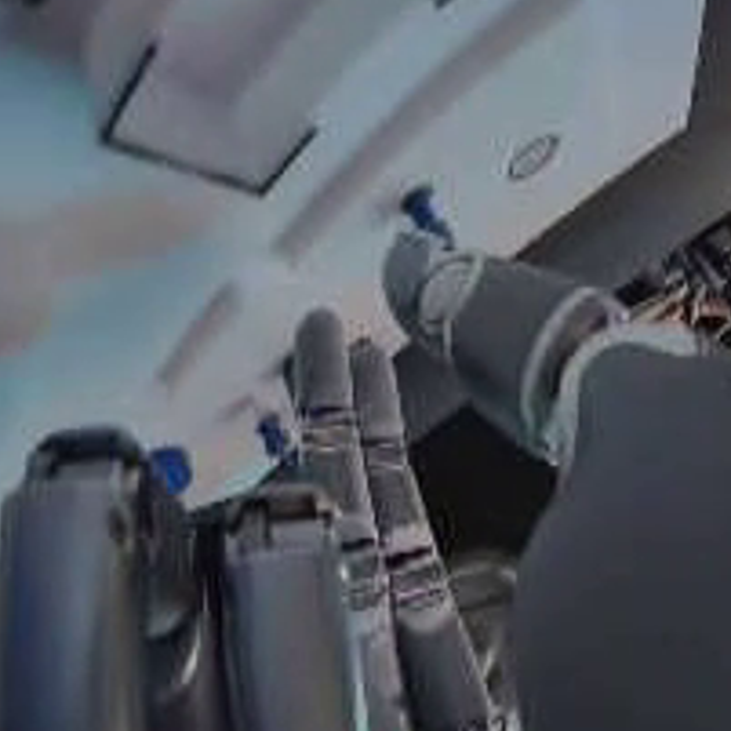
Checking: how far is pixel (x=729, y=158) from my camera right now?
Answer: 32 centimeters.
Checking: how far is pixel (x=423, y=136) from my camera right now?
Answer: 14 centimeters.
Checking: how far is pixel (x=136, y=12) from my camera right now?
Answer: 7 centimeters.
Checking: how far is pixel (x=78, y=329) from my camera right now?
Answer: 14 centimeters.
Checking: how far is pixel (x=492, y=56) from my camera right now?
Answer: 13 centimeters.
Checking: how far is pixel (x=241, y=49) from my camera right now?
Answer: 8 centimeters.
